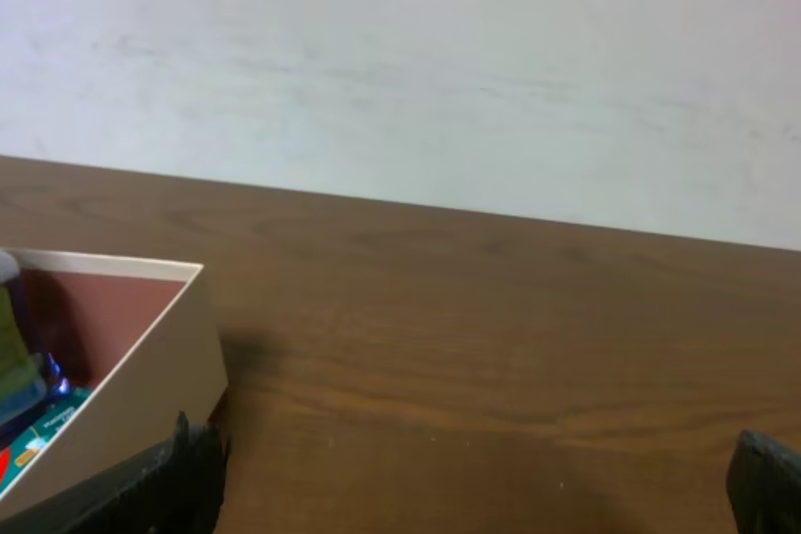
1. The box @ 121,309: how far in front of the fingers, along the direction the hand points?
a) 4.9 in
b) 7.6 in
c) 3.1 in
b
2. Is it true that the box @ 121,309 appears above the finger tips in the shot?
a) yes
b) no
a
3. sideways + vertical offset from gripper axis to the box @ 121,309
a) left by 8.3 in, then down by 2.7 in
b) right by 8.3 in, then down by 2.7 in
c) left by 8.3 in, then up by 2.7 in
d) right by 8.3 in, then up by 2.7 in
a
